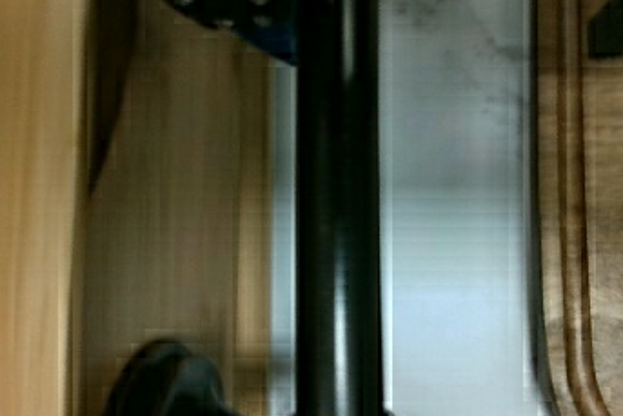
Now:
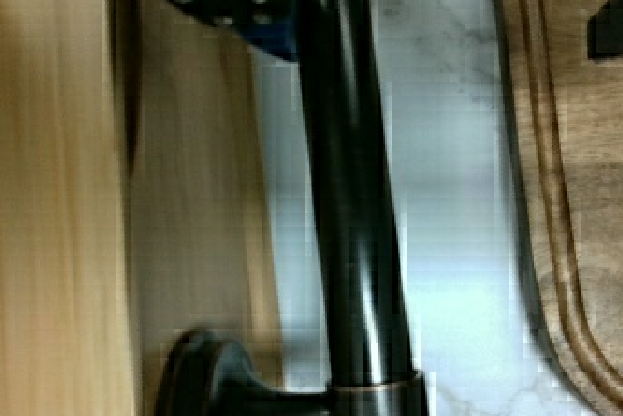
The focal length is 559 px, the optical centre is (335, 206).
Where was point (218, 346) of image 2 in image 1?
[178, 361]
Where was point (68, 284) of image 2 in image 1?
[10, 285]
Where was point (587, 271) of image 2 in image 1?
[600, 320]
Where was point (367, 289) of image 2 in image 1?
[340, 319]
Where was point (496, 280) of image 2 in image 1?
[502, 317]
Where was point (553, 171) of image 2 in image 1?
[574, 207]
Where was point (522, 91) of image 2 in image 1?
[549, 119]
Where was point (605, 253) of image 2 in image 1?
[622, 303]
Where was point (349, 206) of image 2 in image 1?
[334, 228]
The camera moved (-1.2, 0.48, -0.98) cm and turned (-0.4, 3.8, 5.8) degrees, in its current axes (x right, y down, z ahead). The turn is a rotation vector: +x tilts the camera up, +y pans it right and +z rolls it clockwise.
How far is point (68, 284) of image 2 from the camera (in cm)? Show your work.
Same point in image 1: (10, 285)
Lens distortion: small
Without the rotation = (10, 285) rotated by (0.4, -3.8, -5.8) degrees = (-31, 320)
Parallax in x = -31 - 68 = -99 px
Pixels from centre = -31 - 335 = -366 px
Depth = (focal length × move right - pixels from centre × move ahead) / parallax = (559 × (-1.2) - (-366) × (-0.98)) / (-99) = (-670.8 - 358.68) / (-99) = -1029.48 / (-99) = 10.4 cm
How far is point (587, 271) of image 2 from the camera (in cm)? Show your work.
Same point in image 1: (600, 320)
Lens distortion: small
Without the rotation = (600, 320) rotated by (0.4, -3.8, -5.8) degrees = (565, 288)
Parallax in x = 565 - 587 = -22 px
Pixels from centre = 565 - 335 = 230 px
Depth = (focal length × move right - pixels from centre × move ahead) / parallax = (559 × (-1.2) - 230 × (-0.98)) / (-22) = (-670.8 - (-225.4)) / (-22) = -445.4 / (-22) = 20.2 cm
